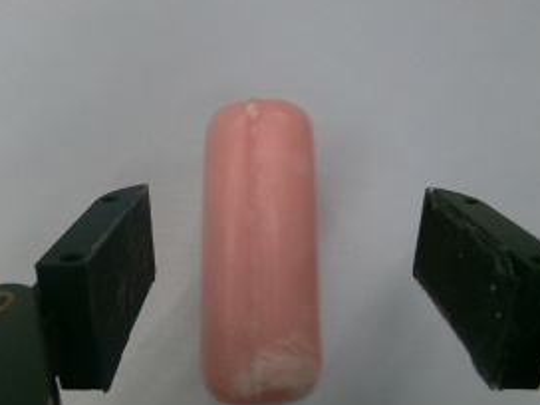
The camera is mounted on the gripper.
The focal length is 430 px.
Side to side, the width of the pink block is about 29 mm.
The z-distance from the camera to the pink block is 105 mm.
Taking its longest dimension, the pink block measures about 77 mm.
